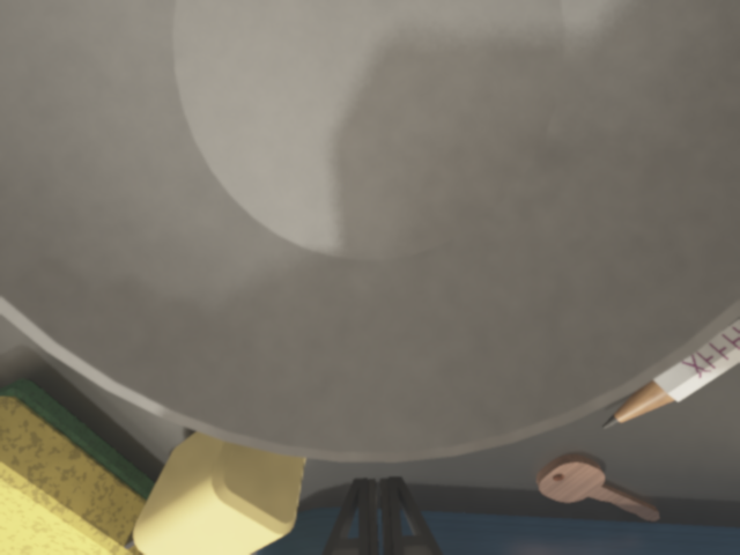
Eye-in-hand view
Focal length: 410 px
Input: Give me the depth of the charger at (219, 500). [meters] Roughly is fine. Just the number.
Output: 0.09
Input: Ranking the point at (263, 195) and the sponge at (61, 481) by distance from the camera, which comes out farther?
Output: sponge at (61, 481)
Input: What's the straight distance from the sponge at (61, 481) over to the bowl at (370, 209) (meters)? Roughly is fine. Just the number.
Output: 0.12
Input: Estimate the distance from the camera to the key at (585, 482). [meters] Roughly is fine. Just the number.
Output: 0.14
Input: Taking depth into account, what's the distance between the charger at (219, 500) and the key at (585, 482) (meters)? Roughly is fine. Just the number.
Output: 0.12
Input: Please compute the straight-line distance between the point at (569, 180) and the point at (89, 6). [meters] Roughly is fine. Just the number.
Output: 0.09
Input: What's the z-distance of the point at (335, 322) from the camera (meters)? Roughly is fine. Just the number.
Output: 0.09
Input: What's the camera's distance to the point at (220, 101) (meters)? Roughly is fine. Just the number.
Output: 0.08
